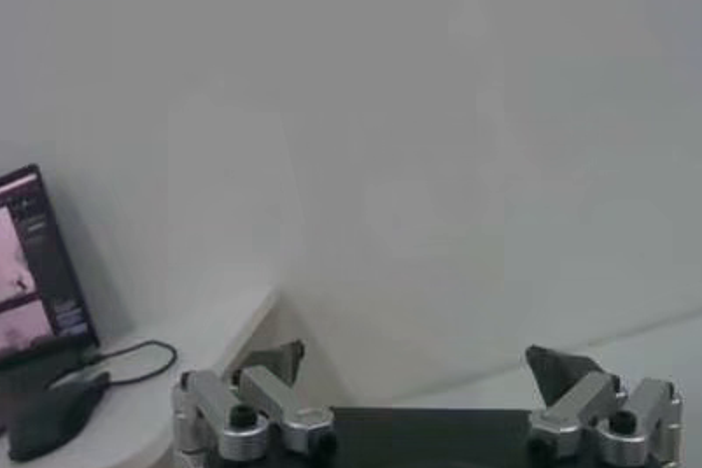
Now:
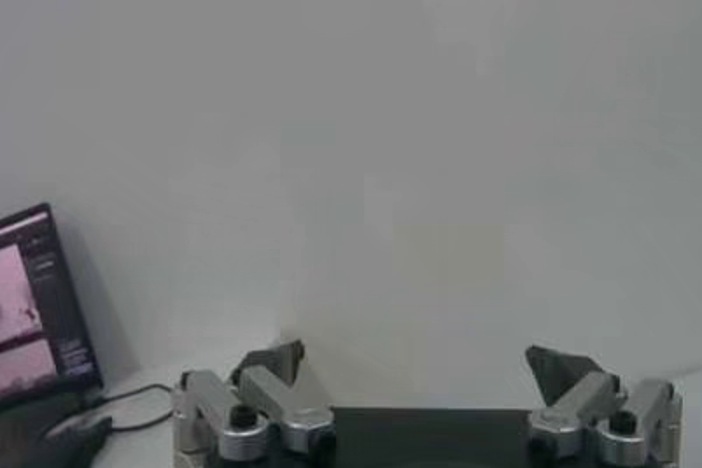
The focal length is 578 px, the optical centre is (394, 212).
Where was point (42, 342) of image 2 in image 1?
[37, 303]
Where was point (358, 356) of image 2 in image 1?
[350, 311]
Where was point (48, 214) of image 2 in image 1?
[36, 175]
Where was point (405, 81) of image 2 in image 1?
[392, 34]
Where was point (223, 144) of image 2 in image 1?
[210, 102]
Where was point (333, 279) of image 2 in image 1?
[324, 235]
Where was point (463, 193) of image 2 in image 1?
[452, 147]
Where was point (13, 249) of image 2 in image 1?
[2, 212]
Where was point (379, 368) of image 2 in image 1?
[371, 323]
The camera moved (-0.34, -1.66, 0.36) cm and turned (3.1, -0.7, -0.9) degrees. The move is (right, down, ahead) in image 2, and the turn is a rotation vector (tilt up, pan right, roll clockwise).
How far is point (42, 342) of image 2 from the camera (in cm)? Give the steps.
Same point in image 1: (37, 303)
Lens distortion: small
Without the rotation = (37, 303) rotated by (-3.1, 0.7, 0.9) degrees = (42, 329)
Disparity in y = 329 − 342 = -13 px
Pixels from centre = 329 − 212 = 117 px
Depth = (focal length × move down − pixels from centre × move ahead) ÷ disparity = (578 × (-1.66) − 117 × 0.36) ÷ (-13) = (-959.48 − 42.12) ÷ (-13) = -1001.6 ÷ (-13) = 77.0 cm
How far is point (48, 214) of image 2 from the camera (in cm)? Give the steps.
Same point in image 1: (36, 175)
Lens distortion: small
Without the rotation = (36, 175) rotated by (-3.1, 0.7, 0.9) degrees = (47, 201)
Disparity in y = 201 − 214 = -13 px
Pixels from centre = 201 − 212 = -11 px
Depth = (focal length × move down − pixels from centre × move ahead) ÷ disparity = (578 × (-1.66) − (-11) × 0.36) ÷ (-13) = (-959.48 − (-3.96)) ÷ (-13) = -955.52 ÷ (-13) = 73.5 cm
